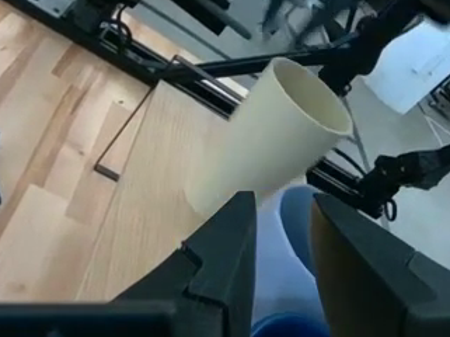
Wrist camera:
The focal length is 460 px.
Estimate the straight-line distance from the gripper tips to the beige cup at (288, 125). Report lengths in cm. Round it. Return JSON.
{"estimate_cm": 21}
